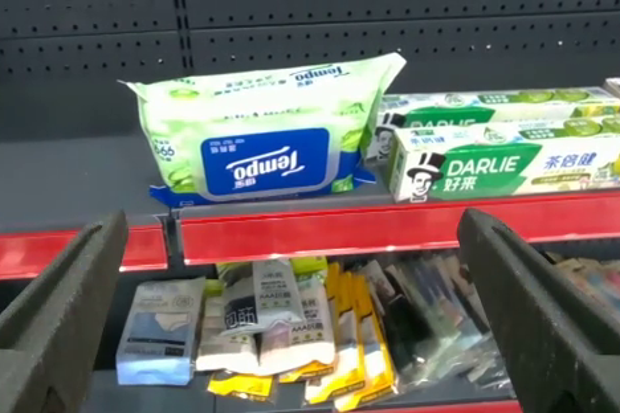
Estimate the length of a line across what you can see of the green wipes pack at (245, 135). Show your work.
True span: about 17.6 cm
Edge pixels: (151, 147), (374, 121)
Span in the image = sqrt((374 - 151)^2 + (147 - 121)^2) = 225 px
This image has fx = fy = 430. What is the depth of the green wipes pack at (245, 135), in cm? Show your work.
Depth = focal length * true span / span in the image = 430 * 17.6 / 225 = 33.6 cm
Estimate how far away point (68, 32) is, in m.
0.53
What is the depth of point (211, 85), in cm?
32.3
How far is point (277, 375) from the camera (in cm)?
75.4
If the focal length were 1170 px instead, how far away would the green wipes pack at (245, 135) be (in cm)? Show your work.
Depth = focal length * true span / span in the image = 1170 * 17.6 / 225 = 91.5 cm
